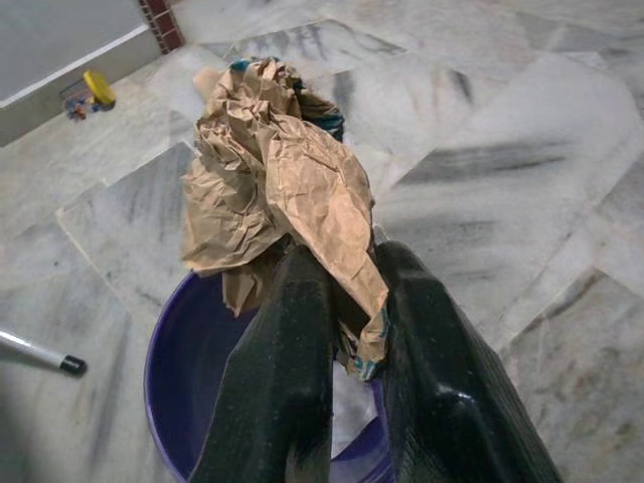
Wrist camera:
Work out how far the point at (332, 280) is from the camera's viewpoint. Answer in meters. I'd say 0.075 meters.
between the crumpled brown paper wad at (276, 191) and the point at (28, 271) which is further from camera It would be the point at (28, 271).
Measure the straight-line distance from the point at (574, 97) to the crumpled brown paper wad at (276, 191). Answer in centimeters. Roughly 112.5 centimeters.
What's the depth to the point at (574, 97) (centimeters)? Roughly 97.5 centimeters.
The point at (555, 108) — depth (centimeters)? I'd estimate 96.1 centimeters.
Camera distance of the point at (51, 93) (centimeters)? Roughly 105.2 centimeters.
